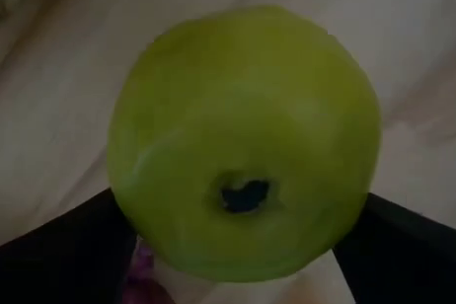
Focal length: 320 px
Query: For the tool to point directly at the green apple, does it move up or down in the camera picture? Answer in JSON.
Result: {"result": "up"}
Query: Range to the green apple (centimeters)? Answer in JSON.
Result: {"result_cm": 6.7}
